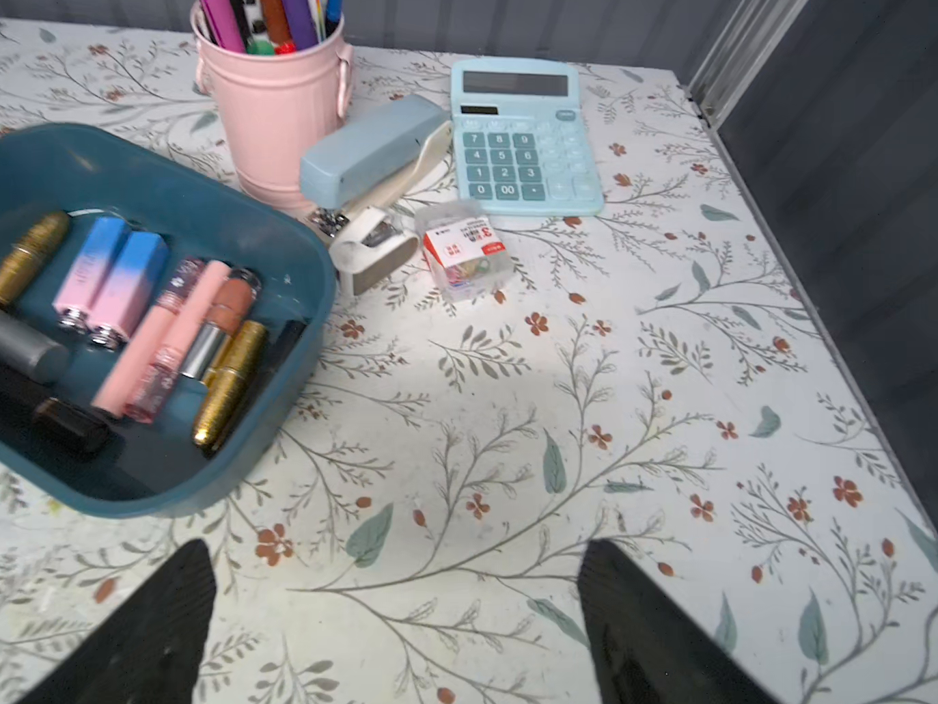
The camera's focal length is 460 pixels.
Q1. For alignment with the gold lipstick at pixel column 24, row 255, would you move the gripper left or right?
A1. left

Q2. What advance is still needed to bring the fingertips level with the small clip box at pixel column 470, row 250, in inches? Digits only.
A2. 9.6

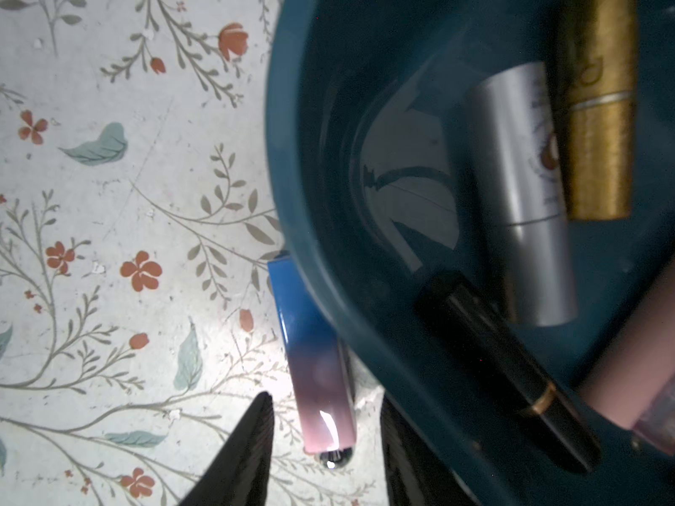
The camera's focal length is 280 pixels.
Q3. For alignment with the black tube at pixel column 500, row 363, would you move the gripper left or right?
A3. right

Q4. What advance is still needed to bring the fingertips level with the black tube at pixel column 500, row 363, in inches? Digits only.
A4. 0.3

